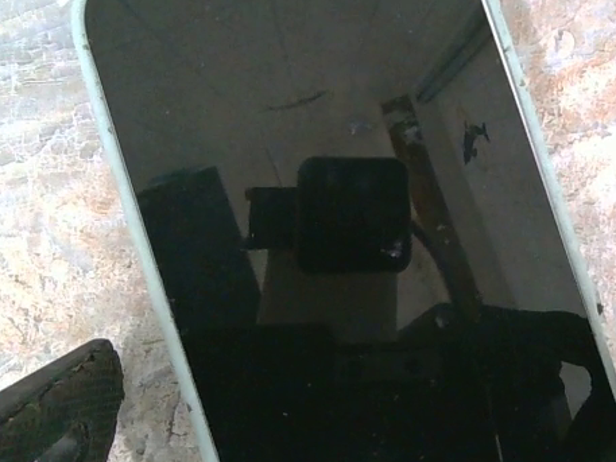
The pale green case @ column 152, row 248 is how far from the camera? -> The pale green case sits 9 cm from the camera.
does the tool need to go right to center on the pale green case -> No.
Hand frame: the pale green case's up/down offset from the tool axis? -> In the eye-in-hand camera, the up/down gap between the gripper's aim and the pale green case is 2 cm up.
